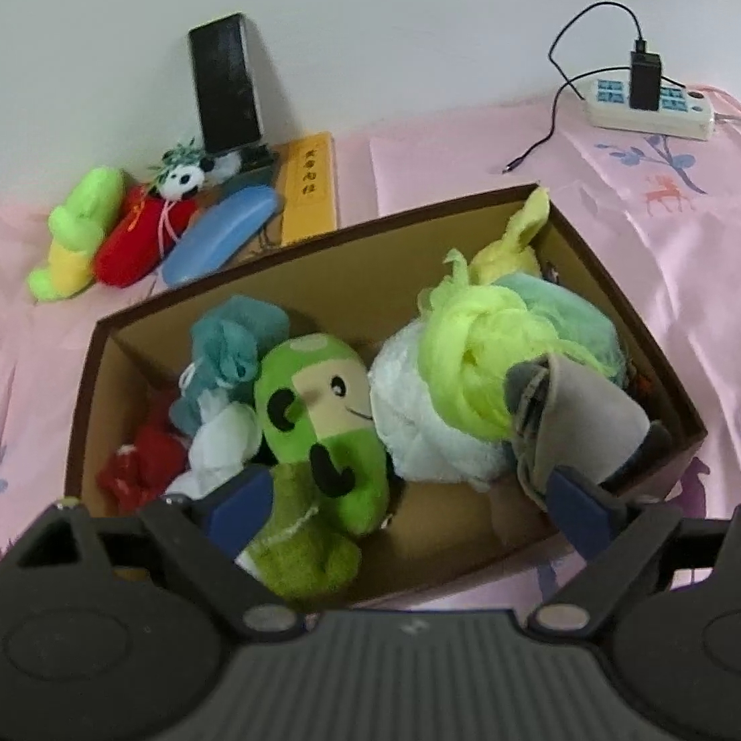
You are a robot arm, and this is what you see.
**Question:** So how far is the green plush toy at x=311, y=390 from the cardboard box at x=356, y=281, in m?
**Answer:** Best guess: 0.092 metres.

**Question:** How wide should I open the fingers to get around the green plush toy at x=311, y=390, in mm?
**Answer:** Somewhere near 62 millimetres.

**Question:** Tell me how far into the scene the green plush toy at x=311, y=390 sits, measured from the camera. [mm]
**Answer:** That's 286 millimetres.

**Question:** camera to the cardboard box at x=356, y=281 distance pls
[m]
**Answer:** Somewhere near 0.341 metres.

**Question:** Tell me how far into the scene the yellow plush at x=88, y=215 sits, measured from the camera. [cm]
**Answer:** The depth is 49.0 centimetres.

